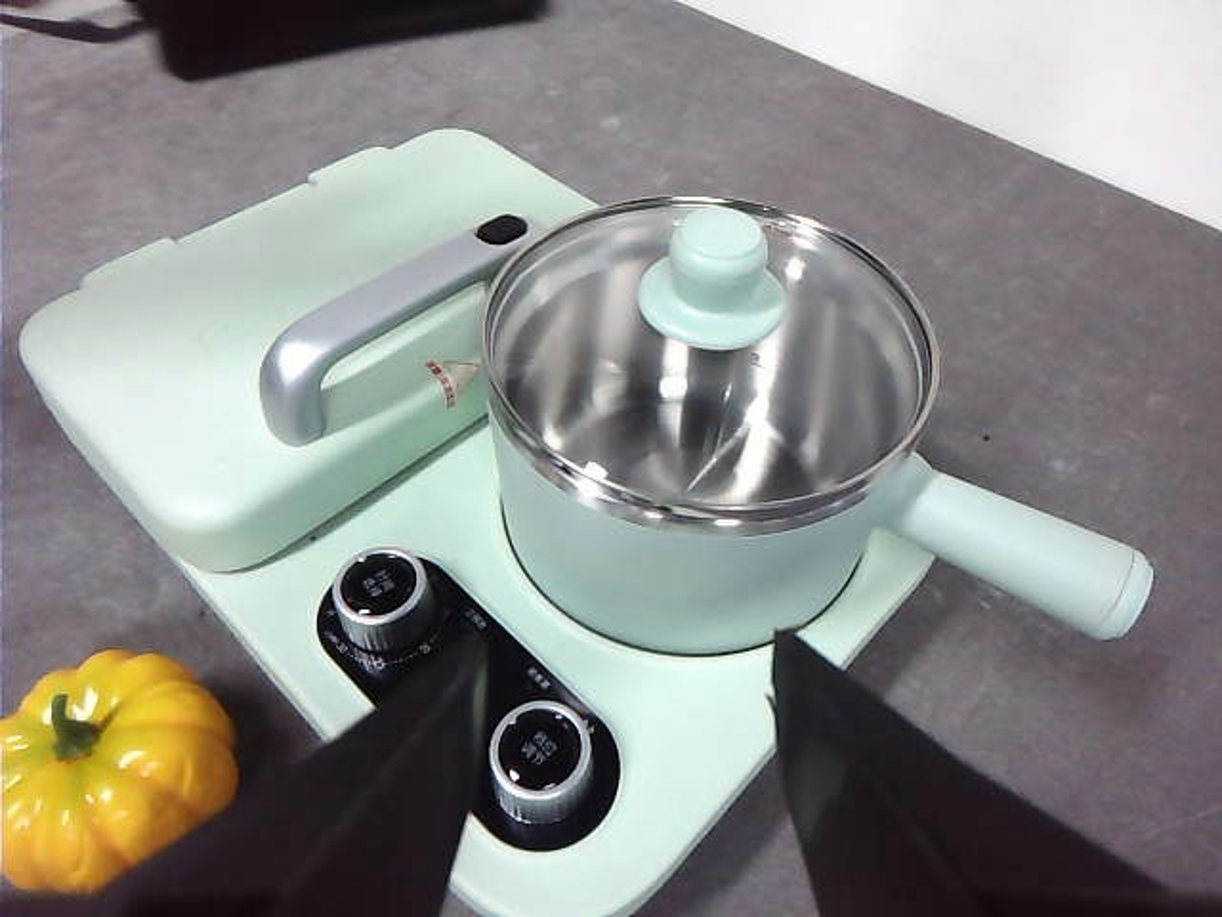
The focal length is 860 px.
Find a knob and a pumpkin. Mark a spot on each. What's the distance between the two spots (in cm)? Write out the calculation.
Knob: at (541, 749), depth ~ 27.9 cm
Pumpkin: at (117, 749), depth ~ 29.5 cm
Offset in the image plane ~ 14.6 cm
Depth offset = 29.5 - 27.9 = 1.6 cm
Total distance = sqrt(offset in the image plane**2 + depth offset**2) = sqrt(14.6**2 + 1.6**2) = 14.7 cm
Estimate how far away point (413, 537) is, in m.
0.350
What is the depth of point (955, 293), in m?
0.549
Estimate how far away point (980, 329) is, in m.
0.528
